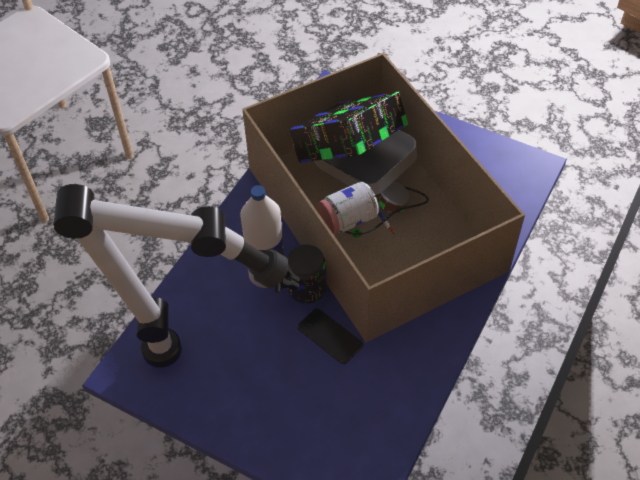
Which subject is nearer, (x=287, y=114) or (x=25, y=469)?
(x=287, y=114)

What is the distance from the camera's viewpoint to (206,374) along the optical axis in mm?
2024

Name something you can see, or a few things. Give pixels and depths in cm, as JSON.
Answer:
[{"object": "jar", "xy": [308, 272], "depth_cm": 202.9}]

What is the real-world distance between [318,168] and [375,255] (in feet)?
1.022

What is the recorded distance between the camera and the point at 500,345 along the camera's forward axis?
2772 mm

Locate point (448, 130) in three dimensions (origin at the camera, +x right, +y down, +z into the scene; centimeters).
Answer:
(30.4, -25.9, 215.0)

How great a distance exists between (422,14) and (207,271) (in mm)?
1913

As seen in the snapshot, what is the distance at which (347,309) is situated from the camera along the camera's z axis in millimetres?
2091

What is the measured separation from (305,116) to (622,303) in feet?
4.038

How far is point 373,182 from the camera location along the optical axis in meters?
2.261

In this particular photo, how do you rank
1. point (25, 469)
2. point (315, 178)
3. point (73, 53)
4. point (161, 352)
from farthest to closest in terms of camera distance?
point (73, 53) > point (25, 469) > point (315, 178) > point (161, 352)

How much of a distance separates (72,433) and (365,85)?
1297 mm

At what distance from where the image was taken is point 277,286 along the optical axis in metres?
1.838

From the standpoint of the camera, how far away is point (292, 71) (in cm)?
349.2

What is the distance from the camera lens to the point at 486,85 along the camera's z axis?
3.432 m

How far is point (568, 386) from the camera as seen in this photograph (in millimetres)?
2687

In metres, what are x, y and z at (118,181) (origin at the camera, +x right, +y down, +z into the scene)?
(-0.705, -0.205, 3.179)

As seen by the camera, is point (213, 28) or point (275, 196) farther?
point (213, 28)
